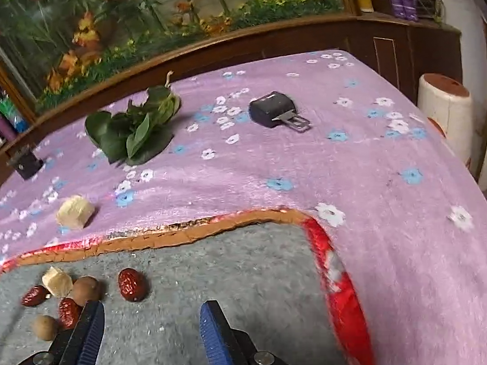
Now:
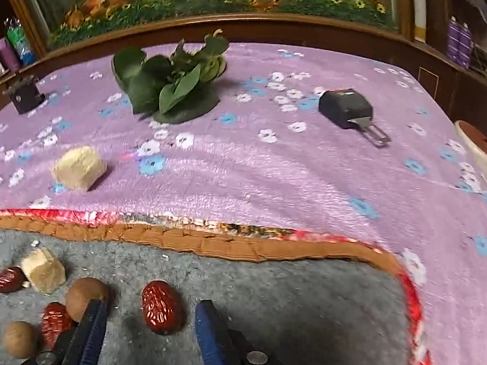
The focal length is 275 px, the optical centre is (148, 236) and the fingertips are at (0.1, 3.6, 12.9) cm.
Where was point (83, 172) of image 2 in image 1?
[77, 214]
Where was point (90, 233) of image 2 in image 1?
[86, 252]
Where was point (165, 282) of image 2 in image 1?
[134, 269]
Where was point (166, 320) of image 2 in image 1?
[132, 289]
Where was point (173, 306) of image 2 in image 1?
[137, 280]
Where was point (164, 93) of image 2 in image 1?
[129, 142]
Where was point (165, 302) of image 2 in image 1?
[130, 278]
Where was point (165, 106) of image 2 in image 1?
[130, 152]
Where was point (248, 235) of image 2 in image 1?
[185, 227]
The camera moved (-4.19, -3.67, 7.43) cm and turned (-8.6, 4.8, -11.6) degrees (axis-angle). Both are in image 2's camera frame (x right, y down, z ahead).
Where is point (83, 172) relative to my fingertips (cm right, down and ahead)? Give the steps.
In image 1: (77, 214)
Lens distortion: small
With the camera's turn undone = (77, 214) rotated by (8.6, -4.8, 11.6) degrees = (60, 154)
Parallax in x = 60 − 83 = -23 px
Pixels from centre = 60 − 148 = -88 px
Depth = (focal length × move right − pixels from centre × move ahead) / parallax = (275 × (-4.19) − (-88) × 7.43) / (-23) = (-1152.25 − (-653.84)) / (-23) = -498.41 / (-23) = 21.7 cm
Right of the camera ≈ -5.3 cm
Down from the camera ≈ -5.2 cm
Offset = (right, down, depth) − fingertips = (-5.3, -5.2, 21.7) − (0.1, 3.6, 12.9) = (-5.4, -8.8, 8.8) cm
If I closed now, would that point be between the fingertips? no
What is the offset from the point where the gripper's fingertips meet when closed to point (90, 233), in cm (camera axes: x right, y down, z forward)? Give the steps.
In image 1: (86, 252)
Lens distortion: small
With the camera's turn undone = (86, 252) rotated by (8.6, -4.8, 11.6) degrees = (63, 195)
Parallax in y = 195 − 233 = -38 px
Pixels from centre = 195 − 236 = -41 px
Depth = (focal length × move down − pixels from centre × move ahead) / parallax = (275 × (-3.67) − (-41) × 7.43) / (-38) = (-1009.25 − (-304.63)) / (-38) = -704.62 / (-38) = 18.5 cm
Right of the camera = (x − centre x) × depth / focal length = (90 − 148) × 18.5 / 275 = -3.9 cm
Down from the camera = (y − centre y) × depth / focal length = (233 − 236) × 18.5 / 275 = -0.2 cm
Offset = (right, down, depth) − fingertips = (-3.9, -0.2, 18.5) − (0.1, 3.6, 12.9) = (-4.0, -3.8, 5.6) cm
If I closed now, would that point be between the fingertips? no
